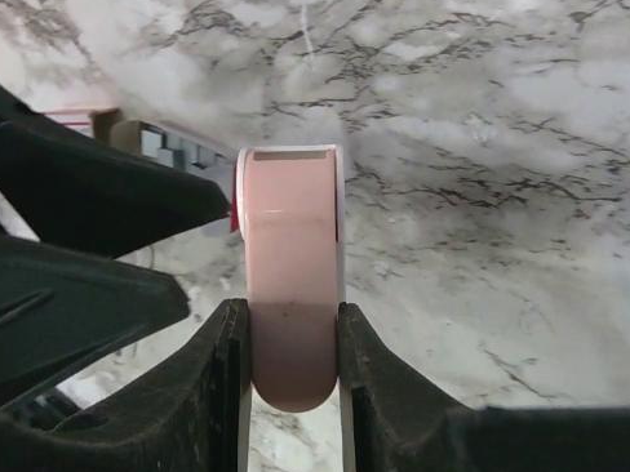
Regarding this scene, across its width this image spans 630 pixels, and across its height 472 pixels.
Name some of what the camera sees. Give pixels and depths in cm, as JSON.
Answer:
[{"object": "pink stapler", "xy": [288, 254], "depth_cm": 13.4}, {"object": "staples", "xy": [180, 150], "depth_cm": 27.9}, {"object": "marble table", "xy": [606, 124], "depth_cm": 16.0}]

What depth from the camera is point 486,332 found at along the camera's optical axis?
202 millimetres

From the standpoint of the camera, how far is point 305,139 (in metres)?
0.235

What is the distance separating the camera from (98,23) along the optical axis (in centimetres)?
30.8

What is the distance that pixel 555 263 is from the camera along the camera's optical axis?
180 mm

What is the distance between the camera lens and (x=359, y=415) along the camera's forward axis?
3.07 inches

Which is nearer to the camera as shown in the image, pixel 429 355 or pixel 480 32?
pixel 480 32

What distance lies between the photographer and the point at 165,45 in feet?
0.908

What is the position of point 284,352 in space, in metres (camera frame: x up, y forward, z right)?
(-0.029, 0.140, -0.008)

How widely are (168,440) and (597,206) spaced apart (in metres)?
0.149

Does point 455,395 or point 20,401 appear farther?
point 455,395

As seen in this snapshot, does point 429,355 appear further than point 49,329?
Yes

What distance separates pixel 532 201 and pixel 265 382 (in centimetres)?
10.2

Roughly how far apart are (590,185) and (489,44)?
0.053 m

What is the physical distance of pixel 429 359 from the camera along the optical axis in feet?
0.726

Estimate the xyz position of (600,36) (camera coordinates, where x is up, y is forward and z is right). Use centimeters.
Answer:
(5.6, 15.6, 8.0)

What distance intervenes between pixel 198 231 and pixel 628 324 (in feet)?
0.673

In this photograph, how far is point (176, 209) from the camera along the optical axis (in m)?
0.203
